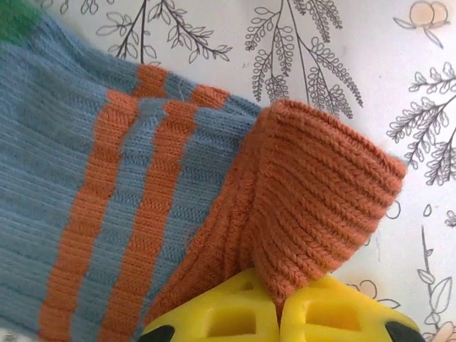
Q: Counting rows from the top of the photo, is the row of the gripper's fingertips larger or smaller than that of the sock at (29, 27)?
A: larger
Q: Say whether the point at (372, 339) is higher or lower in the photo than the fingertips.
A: lower
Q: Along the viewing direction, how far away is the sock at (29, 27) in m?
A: 0.105 m
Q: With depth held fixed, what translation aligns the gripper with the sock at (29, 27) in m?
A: 0.080 m left, 0.066 m up
